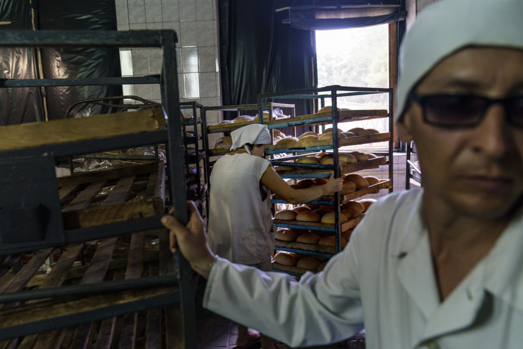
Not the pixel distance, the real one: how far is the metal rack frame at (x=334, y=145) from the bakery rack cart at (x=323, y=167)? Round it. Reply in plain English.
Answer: Best guess: 20 centimetres.
